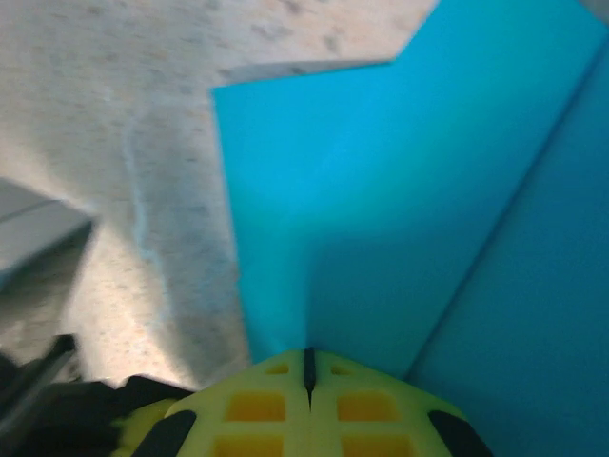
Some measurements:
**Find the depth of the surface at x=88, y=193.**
That's 0.204 m.

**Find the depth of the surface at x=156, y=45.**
That's 0.113 m.

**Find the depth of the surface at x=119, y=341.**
That's 0.240 m.

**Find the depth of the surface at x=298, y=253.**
That's 0.087 m.

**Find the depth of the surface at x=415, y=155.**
That's 0.063 m.

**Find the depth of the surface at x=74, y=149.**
That's 0.200 m.

